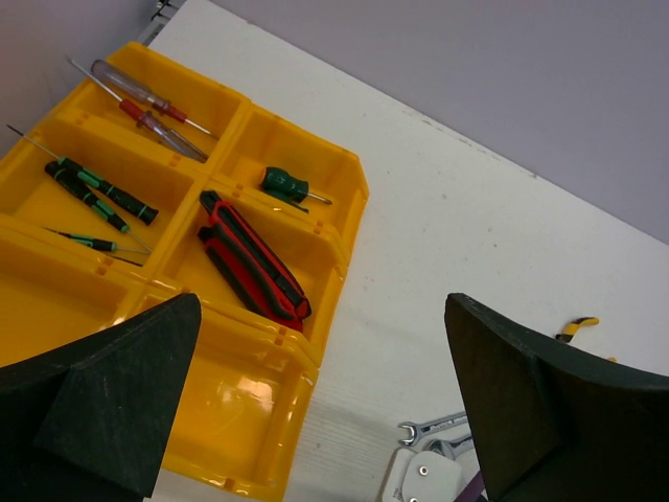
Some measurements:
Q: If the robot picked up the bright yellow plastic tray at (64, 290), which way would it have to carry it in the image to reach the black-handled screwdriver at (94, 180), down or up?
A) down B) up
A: B
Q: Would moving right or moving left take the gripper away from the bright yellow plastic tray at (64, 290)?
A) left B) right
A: B
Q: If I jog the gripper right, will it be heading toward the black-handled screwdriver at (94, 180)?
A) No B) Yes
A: A
